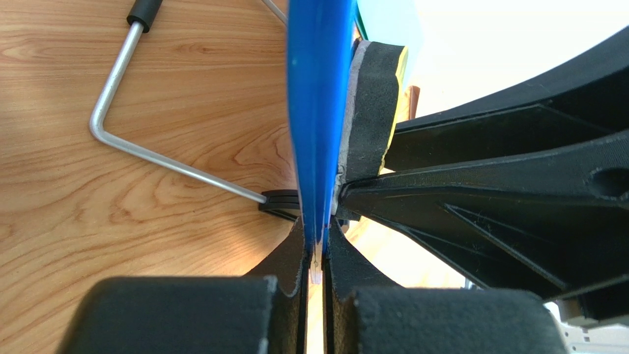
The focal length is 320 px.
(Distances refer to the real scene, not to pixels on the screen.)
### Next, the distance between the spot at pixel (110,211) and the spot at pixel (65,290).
distance from the spot at pixel (110,211) to the spot at pixel (65,290) is roughly 3.4 centimetres

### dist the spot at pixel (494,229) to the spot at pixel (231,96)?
The distance separating the spot at pixel (494,229) and the spot at pixel (231,96) is roughly 16.6 centimetres.

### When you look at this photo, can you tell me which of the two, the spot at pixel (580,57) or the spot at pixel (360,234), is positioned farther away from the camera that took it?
Of the two, the spot at pixel (580,57) and the spot at pixel (360,234), the farther is the spot at pixel (360,234).

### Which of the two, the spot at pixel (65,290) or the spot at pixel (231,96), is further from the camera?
Of the spot at pixel (65,290) and the spot at pixel (231,96), the one sitting further away is the spot at pixel (231,96).

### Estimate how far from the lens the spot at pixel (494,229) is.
Looking through the camera, the spot at pixel (494,229) is about 10.7 centimetres away.

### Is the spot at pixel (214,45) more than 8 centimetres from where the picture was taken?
yes

